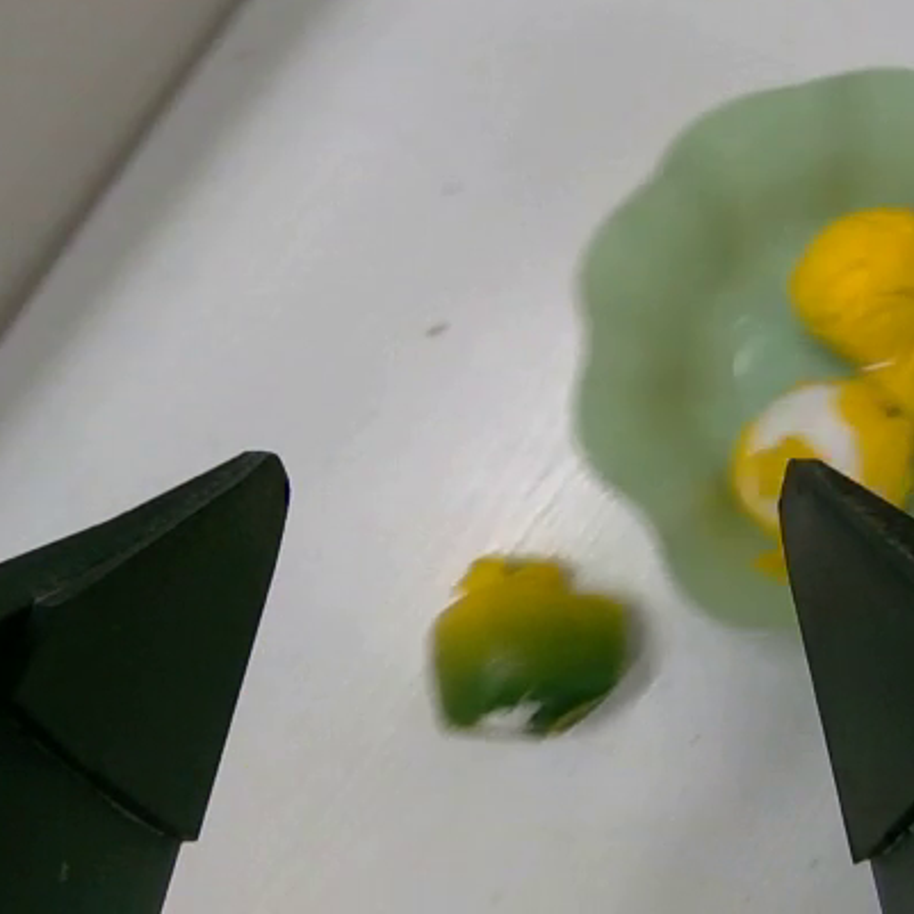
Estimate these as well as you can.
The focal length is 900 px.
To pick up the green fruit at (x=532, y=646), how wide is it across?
The span of the green fruit at (x=532, y=646) from edge to edge is 0.081 metres.

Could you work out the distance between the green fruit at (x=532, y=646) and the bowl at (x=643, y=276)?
The estimated distance from the bowl at (x=643, y=276) to the green fruit at (x=532, y=646) is 0.154 metres.

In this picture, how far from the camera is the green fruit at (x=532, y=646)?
Along the camera's viewing axis, the green fruit at (x=532, y=646) is 0.338 metres out.

